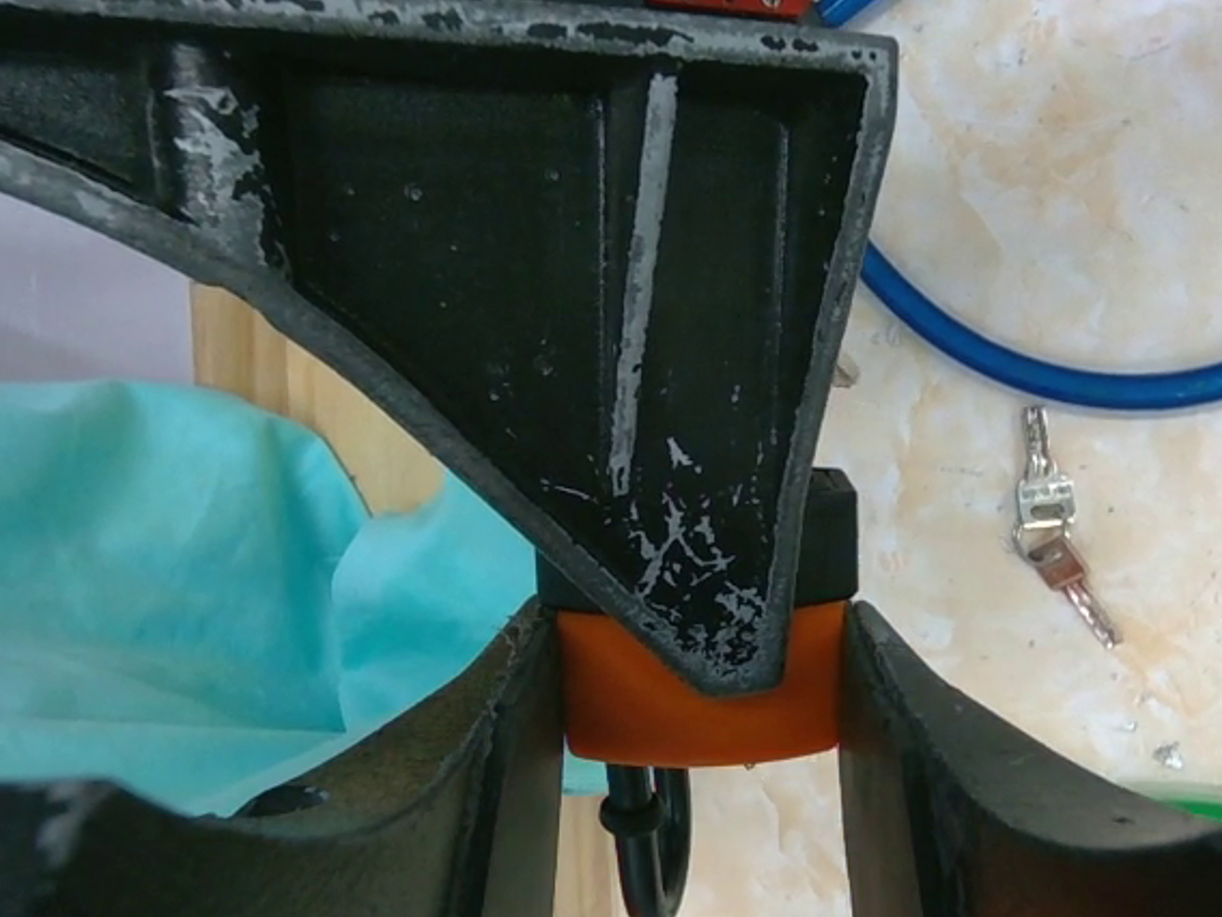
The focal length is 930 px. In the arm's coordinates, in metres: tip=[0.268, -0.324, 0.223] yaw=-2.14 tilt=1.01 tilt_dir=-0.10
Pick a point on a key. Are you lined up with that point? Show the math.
Key: pixel (1050, 556)
Spot straight below the gripper: (708, 624)
Error right in the picture ≈ -0.001 m
Error up in the picture ≈ -0.001 m
Picture right, in the arm's axes = (cos(yaw), sin(yaw)) = (cos(-2.14), sin(-2.14)) = (-0.539, -0.842)
Picture up, in the arm's axes = (-sin(yaw), cos(yaw)) = (0.842, -0.539)
Move = error right · picture right + error up · picture up = -0.001 · (-0.539, -0.842) + (-0.001) · (0.842, -0.539) = (0.000, 0.001) m
New position = tip + move = (0.268, -0.324) + (0.000, 0.001) = (0.268, -0.323) m
Distance to move = √(0.000² + 0.001²) = 0.001 m
Lined up (within 0.02 m)? 0.001 < 0.02, so yes
